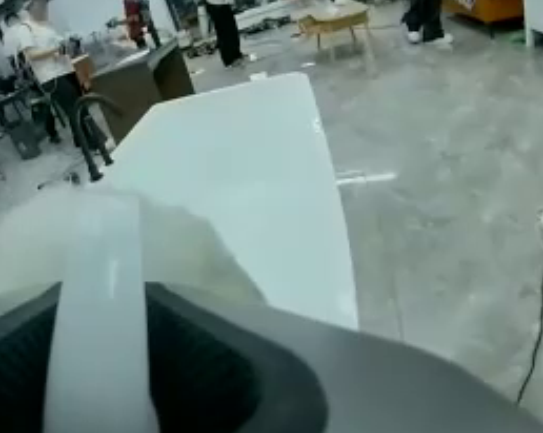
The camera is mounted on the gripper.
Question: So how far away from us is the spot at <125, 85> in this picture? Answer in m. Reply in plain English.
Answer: I'd say 1.67 m.

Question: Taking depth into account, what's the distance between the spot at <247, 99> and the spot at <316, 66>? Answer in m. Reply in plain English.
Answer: I get 2.02 m.

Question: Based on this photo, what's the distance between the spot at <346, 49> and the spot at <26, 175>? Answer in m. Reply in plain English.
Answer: About 3.38 m, straight-line.

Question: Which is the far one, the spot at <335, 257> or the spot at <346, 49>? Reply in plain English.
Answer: It's the spot at <346, 49>.

